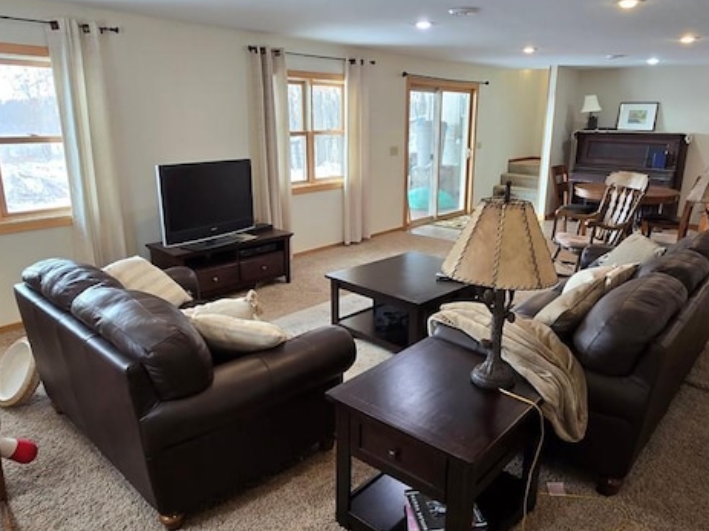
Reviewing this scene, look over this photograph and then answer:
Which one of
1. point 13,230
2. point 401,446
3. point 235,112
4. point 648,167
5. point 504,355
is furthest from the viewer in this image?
point 648,167

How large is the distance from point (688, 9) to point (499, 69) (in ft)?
15.4

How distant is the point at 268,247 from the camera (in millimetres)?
4642

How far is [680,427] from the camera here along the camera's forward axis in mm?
2496

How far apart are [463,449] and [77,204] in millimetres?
3409

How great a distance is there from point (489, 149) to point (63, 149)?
235 inches

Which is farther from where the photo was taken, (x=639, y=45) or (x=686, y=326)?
(x=639, y=45)

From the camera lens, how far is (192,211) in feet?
13.8

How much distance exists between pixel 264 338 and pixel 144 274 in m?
1.26

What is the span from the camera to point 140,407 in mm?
1742

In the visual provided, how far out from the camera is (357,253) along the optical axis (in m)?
5.80

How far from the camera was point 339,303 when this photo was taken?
3.92m

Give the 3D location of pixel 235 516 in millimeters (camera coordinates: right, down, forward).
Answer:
(-445, 942, 1989)

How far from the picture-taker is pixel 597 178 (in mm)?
7593

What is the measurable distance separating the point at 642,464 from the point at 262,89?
13.5 ft

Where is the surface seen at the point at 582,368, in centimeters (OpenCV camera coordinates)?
(89, 40, 202)

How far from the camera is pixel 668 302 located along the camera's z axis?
2.02 metres

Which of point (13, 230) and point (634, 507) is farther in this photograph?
point (13, 230)

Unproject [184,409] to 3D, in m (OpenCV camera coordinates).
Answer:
(-0.56, 0.48, 1.77)

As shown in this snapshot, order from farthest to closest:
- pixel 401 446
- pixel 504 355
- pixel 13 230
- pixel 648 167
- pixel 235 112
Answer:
pixel 648 167 → pixel 235 112 → pixel 13 230 → pixel 504 355 → pixel 401 446

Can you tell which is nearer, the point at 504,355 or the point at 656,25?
the point at 504,355

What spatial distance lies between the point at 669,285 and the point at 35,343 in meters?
2.88

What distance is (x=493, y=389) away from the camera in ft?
5.78
